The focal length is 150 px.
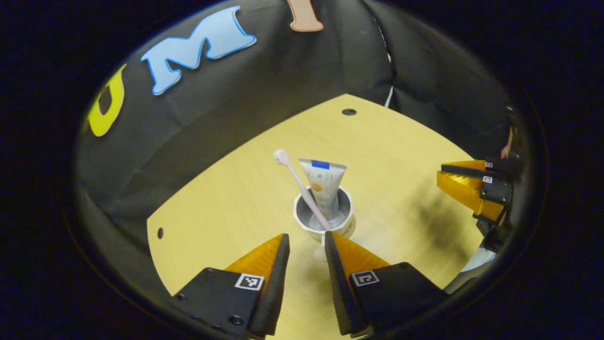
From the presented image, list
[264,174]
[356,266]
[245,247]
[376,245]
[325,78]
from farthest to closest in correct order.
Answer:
[325,78] > [264,174] > [245,247] > [376,245] > [356,266]

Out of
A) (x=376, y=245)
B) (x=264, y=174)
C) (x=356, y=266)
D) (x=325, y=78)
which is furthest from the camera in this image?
(x=325, y=78)

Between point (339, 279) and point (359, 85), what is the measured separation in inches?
28.78

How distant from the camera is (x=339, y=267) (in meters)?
0.080

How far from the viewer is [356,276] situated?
6.2 cm

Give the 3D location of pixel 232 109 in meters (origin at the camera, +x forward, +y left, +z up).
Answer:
(0.459, 0.247, 0.261)

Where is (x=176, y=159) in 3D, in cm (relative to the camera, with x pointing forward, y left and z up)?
(44.6, 49.5, 6.2)

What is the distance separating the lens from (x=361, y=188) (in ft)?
1.006

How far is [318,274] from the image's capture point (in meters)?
0.210

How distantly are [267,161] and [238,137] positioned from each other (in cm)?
22.0

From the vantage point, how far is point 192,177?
530 mm

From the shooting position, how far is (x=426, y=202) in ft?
0.781

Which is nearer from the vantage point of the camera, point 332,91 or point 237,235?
point 237,235

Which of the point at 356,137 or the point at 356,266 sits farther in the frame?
the point at 356,137

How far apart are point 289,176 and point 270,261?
0.290 m

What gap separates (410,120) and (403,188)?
352 mm

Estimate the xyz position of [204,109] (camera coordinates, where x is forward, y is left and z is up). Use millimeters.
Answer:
(403, 337, 251)

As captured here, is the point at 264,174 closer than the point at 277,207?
No

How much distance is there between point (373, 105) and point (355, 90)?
0.439 ft

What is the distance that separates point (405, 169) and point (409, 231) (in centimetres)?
17.0

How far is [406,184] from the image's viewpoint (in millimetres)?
282

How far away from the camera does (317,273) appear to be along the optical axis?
0.211 m

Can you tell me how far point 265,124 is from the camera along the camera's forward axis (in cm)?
56.3
